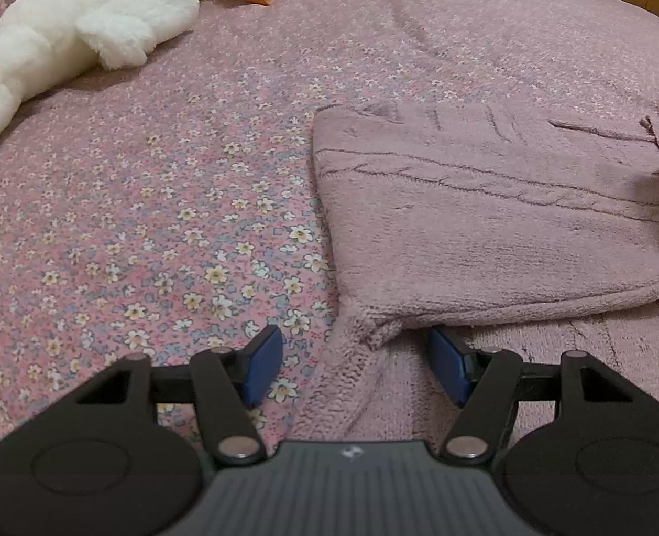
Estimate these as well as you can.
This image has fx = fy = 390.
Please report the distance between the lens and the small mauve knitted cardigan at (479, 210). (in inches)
7.7 in
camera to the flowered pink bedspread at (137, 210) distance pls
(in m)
0.231 m
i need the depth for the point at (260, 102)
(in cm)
31.2 cm
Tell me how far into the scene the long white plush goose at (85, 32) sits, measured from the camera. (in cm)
32.7 cm
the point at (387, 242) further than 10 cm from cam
Yes
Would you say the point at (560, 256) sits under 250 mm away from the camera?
Yes
